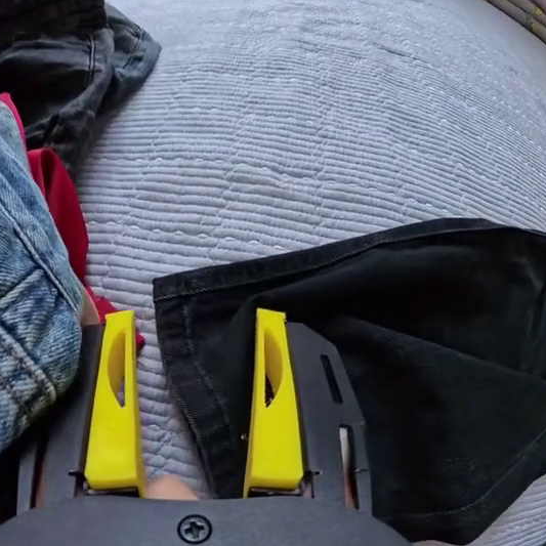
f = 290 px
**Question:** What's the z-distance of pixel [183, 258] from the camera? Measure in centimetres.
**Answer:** around 22.8 cm

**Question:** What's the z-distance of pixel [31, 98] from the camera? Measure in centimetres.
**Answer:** around 20.4 cm

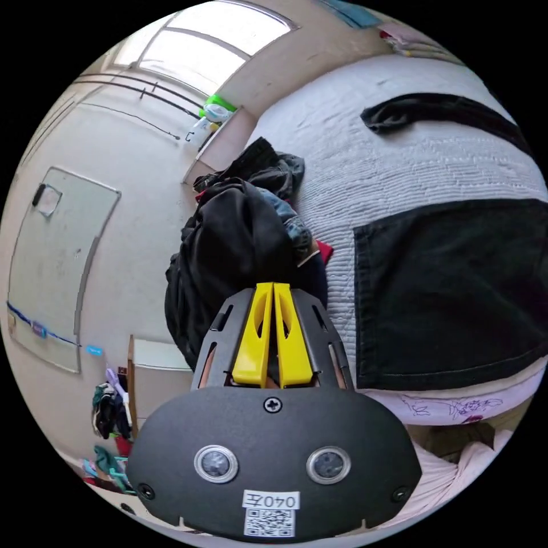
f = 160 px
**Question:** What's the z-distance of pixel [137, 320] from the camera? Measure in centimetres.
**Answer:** around 110.2 cm

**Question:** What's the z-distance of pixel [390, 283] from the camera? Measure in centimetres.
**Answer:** around 22.3 cm

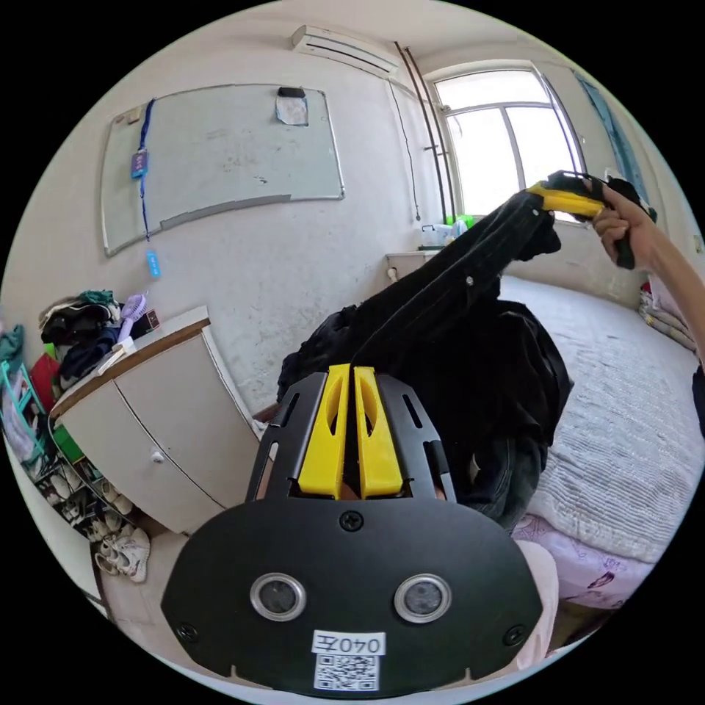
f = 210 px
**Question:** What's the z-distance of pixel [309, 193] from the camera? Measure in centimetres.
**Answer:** around 116.3 cm

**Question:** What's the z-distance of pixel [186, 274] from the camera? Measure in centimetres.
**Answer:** around 87.4 cm

